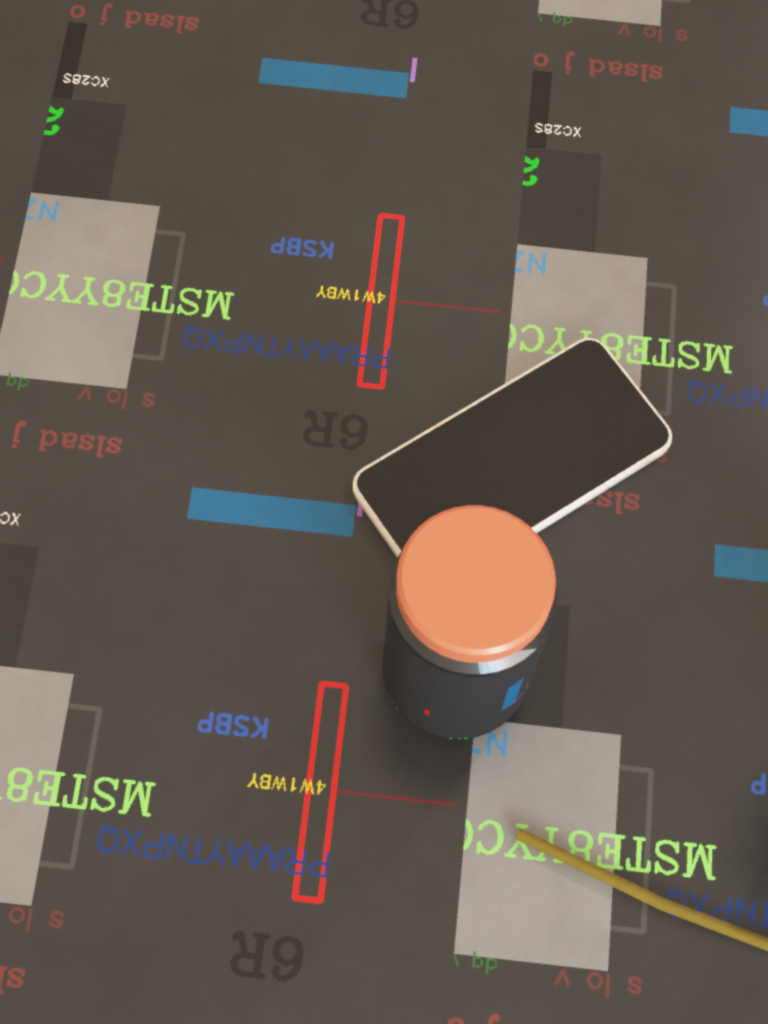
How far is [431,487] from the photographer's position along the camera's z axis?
87.0 cm

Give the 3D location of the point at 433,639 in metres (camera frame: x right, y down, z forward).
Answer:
(0.021, 0.053, 0.706)

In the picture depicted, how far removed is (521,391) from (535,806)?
0.721 ft

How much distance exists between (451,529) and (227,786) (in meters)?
0.19

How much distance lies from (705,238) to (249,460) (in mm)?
286

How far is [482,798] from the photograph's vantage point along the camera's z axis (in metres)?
0.82

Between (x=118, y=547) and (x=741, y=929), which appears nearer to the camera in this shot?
(x=741, y=929)

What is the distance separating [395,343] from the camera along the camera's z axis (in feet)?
2.99

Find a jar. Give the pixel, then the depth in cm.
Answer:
(467, 620), 70.8 cm

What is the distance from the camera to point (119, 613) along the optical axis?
0.85 m

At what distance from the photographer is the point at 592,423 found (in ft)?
2.91

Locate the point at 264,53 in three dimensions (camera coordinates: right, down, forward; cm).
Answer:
(-6.9, -26.6, 97.9)

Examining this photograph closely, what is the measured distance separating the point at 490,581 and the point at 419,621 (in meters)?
0.04

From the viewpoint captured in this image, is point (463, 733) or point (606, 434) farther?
point (606, 434)

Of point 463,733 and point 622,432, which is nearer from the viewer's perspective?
point 463,733

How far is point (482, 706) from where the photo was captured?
2.529 ft

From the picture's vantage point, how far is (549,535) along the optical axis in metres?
0.87

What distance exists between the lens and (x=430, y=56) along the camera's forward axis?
3.220 feet
